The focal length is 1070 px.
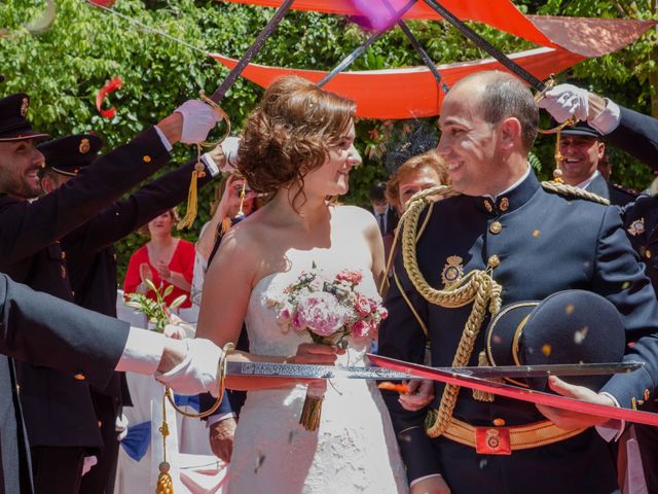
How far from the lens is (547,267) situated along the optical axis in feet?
10.7

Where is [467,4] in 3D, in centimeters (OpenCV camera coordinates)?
(98, -171, 755)

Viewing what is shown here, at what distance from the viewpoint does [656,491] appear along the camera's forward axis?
5.59 metres

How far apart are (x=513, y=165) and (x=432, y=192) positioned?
1.12ft

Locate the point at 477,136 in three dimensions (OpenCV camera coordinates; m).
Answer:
(0.47, -0.35, 3.37)

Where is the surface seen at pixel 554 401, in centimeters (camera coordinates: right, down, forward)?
(63, 43, 300)

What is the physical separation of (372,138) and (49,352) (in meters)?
8.80

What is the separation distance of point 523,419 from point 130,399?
3.12 metres

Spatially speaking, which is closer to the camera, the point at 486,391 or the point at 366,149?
the point at 486,391

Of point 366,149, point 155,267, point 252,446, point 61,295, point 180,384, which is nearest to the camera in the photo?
point 180,384

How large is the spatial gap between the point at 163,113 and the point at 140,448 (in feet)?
24.0

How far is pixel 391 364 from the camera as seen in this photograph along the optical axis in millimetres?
3193

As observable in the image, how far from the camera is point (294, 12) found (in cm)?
1392

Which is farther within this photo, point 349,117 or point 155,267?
point 155,267

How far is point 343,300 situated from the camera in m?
3.60

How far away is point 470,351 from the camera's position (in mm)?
3275

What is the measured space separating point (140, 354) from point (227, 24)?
11187 millimetres

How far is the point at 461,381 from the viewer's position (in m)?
3.12

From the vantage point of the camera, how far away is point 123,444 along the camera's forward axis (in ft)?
23.0

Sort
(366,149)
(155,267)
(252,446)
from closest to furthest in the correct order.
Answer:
(252,446)
(155,267)
(366,149)

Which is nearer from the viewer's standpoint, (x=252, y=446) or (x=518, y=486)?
(x=518, y=486)

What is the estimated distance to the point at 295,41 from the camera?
13695 mm

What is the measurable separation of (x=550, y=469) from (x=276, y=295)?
3.74ft
